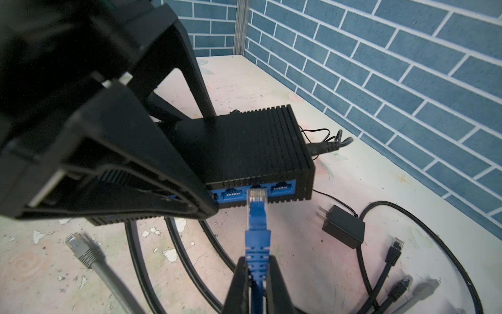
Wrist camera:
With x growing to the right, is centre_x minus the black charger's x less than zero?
yes
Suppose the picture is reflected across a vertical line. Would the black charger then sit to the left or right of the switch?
left
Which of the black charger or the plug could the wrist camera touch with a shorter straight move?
the plug
